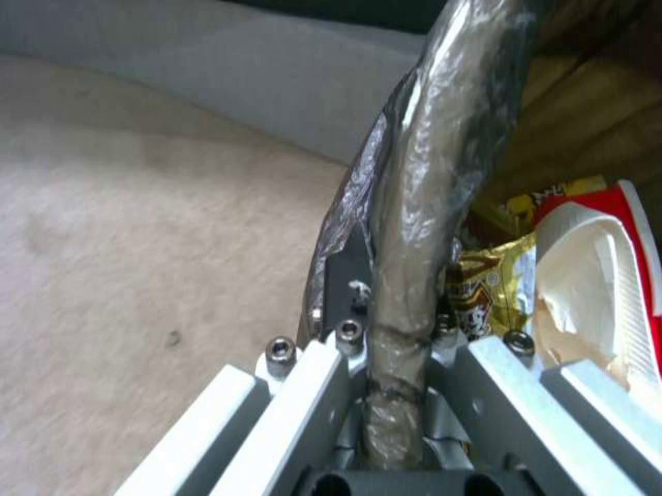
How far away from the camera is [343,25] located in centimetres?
43.8

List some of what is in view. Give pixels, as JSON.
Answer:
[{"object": "yellow snack wrapper", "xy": [493, 286]}]

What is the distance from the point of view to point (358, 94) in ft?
1.551

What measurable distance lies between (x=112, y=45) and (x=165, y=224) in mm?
234

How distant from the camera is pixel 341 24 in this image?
43.8cm

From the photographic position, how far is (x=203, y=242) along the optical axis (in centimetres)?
49.8

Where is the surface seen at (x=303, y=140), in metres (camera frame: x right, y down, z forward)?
(-0.044, -0.135, 0.551)

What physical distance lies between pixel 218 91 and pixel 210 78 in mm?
18

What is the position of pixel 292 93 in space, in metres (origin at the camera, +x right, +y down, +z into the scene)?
(-0.055, -0.175, 0.497)

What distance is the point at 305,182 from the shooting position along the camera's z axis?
55.8cm

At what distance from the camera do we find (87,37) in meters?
0.521

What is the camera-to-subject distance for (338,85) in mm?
472

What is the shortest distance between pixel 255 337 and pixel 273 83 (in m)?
0.276

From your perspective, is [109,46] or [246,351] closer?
[246,351]

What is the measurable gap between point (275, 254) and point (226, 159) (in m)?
0.172

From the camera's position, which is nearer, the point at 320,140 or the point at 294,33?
the point at 294,33

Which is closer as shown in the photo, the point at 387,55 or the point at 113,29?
the point at 387,55

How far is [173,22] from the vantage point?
46.8 cm
